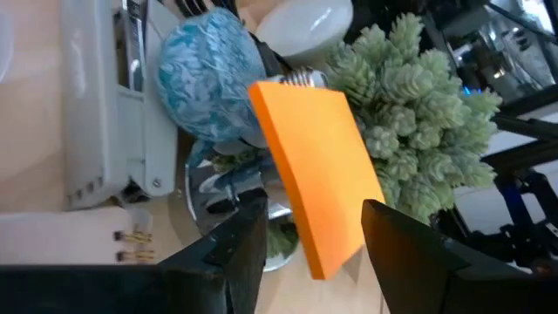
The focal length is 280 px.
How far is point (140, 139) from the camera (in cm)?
12.4
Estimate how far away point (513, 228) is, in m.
0.618
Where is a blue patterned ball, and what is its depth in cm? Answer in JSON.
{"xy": [210, 73], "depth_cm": 11.9}
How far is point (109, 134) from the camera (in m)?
0.110
